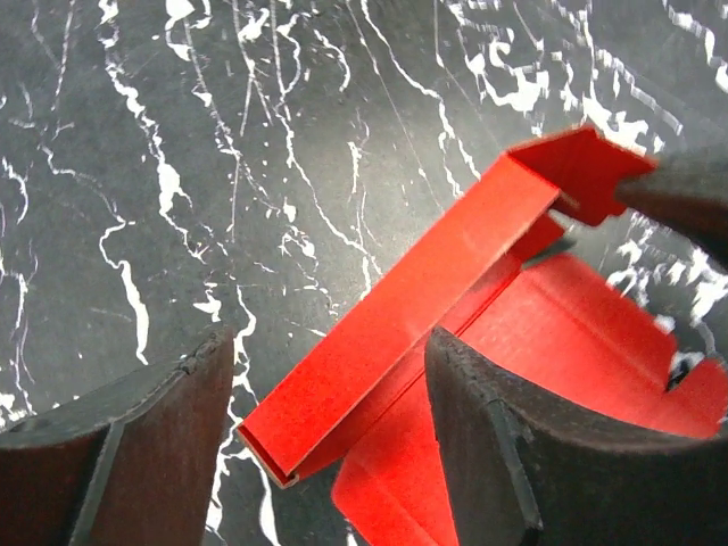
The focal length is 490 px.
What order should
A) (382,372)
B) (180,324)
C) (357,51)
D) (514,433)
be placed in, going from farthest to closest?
(357,51), (180,324), (382,372), (514,433)

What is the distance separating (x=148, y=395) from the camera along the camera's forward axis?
8.8 cm

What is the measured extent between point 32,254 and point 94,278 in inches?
1.57

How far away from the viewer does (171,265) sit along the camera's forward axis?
0.812 feet

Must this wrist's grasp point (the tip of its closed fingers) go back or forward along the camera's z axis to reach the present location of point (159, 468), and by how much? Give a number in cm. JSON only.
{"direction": "back", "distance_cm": 6.2}

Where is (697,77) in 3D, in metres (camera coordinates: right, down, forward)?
(0.166, -0.097, 0.253)

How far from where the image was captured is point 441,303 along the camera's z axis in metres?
0.15

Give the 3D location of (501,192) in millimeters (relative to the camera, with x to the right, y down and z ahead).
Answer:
(43, -25, 159)

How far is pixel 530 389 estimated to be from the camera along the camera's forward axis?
3.85 inches

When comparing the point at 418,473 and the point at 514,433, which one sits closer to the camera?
the point at 514,433

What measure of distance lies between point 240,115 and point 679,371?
0.810ft

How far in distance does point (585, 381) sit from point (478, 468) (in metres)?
0.14

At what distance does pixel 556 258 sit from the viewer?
0.24 m

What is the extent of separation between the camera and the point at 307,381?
0.508 feet

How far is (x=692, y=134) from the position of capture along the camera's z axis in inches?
9.72

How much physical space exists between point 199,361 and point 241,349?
129 millimetres

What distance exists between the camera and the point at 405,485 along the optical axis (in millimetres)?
220

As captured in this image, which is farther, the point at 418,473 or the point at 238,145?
the point at 238,145

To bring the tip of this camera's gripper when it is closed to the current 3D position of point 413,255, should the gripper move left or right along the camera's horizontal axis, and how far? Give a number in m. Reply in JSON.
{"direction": "right", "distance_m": 0.027}

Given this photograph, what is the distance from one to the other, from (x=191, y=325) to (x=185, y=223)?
54mm

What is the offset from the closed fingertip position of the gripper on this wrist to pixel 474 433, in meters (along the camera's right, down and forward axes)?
(0.033, 0.013, -0.049)

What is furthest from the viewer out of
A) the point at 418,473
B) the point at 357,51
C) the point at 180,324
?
the point at 357,51

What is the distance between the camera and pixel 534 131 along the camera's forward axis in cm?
25.1

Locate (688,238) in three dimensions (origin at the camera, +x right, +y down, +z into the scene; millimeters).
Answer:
(109, -12, 171)

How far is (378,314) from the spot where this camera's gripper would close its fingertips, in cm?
1.8

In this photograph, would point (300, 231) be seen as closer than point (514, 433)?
No

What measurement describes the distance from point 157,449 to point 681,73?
0.29 metres
